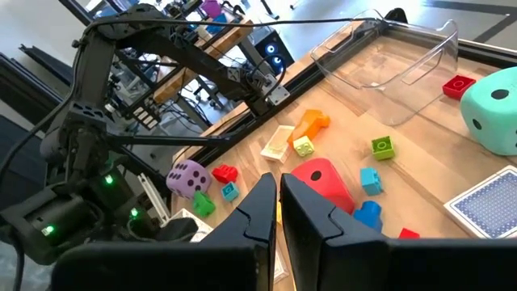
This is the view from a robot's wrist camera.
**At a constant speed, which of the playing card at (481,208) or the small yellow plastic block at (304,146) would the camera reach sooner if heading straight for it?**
the playing card

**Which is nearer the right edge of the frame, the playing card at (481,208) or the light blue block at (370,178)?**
the playing card

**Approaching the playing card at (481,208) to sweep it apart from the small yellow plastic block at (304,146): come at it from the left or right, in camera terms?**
left

